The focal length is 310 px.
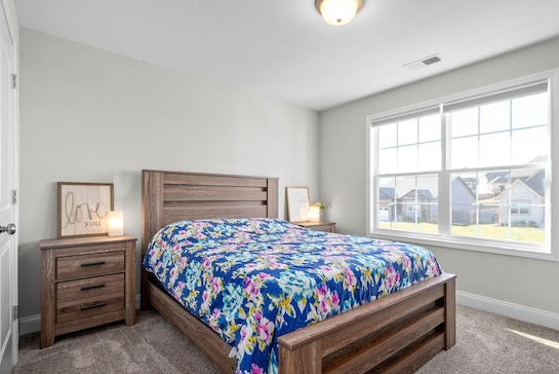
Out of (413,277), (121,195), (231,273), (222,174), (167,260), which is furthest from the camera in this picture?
(222,174)

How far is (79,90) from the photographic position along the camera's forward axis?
2.98 metres

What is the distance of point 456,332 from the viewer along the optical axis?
8.12 ft

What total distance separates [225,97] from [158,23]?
1344 mm

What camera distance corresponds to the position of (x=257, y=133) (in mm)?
4185

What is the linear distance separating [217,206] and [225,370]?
2.08 meters

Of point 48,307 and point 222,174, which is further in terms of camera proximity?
point 222,174

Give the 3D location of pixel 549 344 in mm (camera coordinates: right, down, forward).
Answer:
(2074, 1209, 2226)

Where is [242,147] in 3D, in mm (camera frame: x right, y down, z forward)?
(-461, -502, 4029)

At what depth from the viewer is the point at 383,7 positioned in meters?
2.27

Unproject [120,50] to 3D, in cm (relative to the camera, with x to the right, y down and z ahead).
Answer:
(-151, -130, 311)

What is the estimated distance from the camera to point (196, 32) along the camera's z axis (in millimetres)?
2711

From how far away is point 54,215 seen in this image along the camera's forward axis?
2.83 m

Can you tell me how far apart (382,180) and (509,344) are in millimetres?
2314

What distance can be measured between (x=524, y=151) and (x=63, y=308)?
13.9 feet

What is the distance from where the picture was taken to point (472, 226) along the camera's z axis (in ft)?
10.4

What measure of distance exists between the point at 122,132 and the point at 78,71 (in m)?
0.62

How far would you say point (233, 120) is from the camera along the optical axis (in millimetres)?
3961

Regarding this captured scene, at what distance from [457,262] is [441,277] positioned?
1.19 meters

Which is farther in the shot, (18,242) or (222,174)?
(222,174)

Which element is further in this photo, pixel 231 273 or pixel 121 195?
pixel 121 195

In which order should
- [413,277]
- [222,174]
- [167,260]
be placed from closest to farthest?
[413,277], [167,260], [222,174]

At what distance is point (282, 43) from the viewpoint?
112 inches
